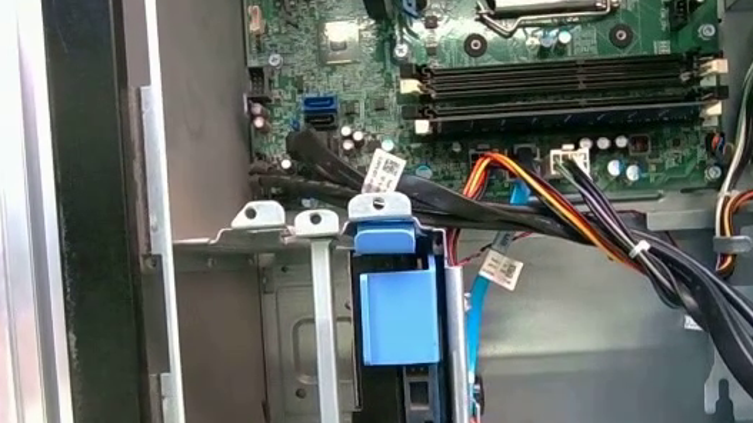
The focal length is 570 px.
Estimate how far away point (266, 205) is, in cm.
16.0
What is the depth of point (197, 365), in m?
0.221
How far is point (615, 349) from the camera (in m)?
0.318
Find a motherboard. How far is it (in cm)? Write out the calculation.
Position in the image: (440, 49)
Edge pixels: (247, 64), (726, 64)
Size in the image = 726 − 247 = 479 px
Physical size ≈ 24.4 cm
Distance = focal length × physical size / size in the image = 570 × 24.4 / 479 = 29.0 cm
